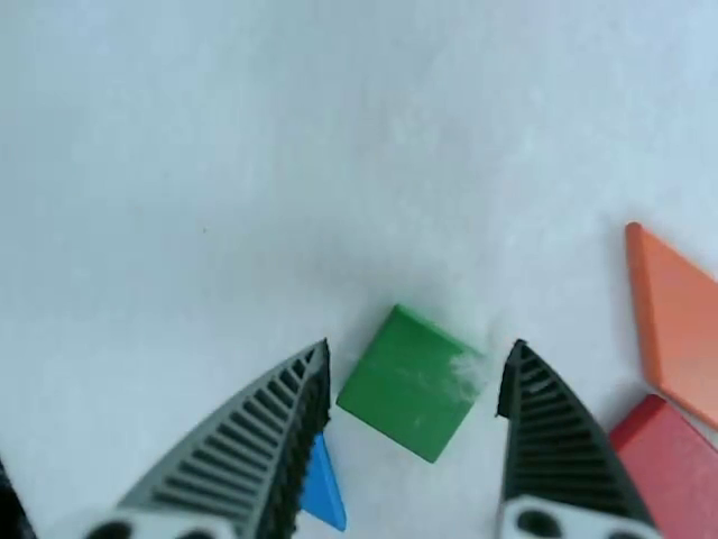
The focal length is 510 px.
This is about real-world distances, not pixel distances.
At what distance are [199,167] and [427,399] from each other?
0.326 ft

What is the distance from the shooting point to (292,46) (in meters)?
0.155

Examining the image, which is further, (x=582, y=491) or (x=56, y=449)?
(x=56, y=449)

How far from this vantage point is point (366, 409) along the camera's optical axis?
0.499 feet

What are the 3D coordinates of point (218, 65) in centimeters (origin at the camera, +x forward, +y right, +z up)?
(15.6, -4.3, 6.3)

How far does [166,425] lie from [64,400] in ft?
0.110

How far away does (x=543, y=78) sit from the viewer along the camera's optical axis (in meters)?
0.153

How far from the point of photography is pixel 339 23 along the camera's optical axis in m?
0.154

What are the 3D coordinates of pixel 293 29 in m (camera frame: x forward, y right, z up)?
(0.154, -0.020, 0.073)

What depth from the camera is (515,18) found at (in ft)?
0.501

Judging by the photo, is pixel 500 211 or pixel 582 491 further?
pixel 500 211

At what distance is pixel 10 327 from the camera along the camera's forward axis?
162mm

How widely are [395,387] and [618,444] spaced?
0.069 meters

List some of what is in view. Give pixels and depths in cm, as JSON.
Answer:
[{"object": "orange parallelogram", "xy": [675, 320], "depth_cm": 14.8}, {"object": "green square", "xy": [410, 383], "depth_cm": 15.1}]

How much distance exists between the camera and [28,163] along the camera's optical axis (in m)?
0.159

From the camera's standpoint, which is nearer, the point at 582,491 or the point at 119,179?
the point at 582,491

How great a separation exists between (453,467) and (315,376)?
0.074 m

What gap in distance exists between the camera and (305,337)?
160 mm
